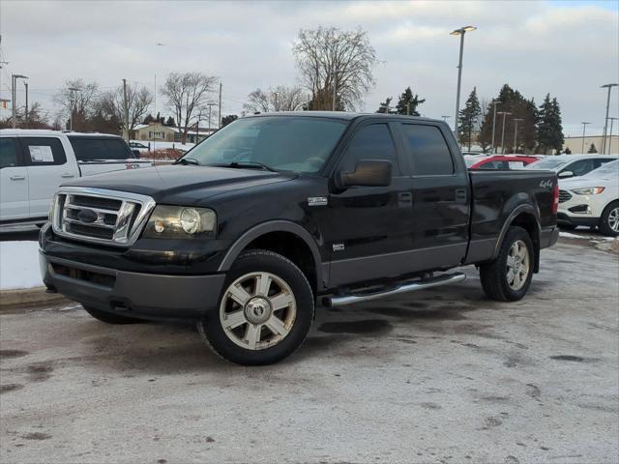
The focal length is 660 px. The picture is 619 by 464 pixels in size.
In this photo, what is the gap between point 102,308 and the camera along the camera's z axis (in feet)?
14.7

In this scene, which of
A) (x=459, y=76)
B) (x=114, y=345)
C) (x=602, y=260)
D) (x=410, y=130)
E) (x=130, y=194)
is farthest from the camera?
(x=459, y=76)

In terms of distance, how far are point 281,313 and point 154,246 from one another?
111cm

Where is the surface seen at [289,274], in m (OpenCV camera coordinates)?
(-0.14, 0.30, 4.72)

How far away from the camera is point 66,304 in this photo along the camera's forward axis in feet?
22.0

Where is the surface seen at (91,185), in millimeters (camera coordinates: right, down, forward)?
(-1564, -336, 4711)

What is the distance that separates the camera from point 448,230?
6219mm

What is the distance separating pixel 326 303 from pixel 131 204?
1.68 metres

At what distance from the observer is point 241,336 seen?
4.69m

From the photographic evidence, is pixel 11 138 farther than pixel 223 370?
Yes

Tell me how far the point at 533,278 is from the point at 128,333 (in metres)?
5.69

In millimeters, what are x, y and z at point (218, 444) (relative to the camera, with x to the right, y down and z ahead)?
(-486, 1130, 3496)

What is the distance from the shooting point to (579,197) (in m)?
14.4

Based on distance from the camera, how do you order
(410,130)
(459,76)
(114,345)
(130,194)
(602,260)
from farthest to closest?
(459,76)
(602,260)
(410,130)
(114,345)
(130,194)

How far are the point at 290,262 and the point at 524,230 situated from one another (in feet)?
11.9

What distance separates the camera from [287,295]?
4.75 metres

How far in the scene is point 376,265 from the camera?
5.50 metres

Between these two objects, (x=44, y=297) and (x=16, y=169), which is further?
(x=16, y=169)

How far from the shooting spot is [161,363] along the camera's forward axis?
4.80 meters

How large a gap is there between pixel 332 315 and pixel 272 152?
1.86 meters

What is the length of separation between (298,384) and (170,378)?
0.88 meters

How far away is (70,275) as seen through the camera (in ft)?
15.3
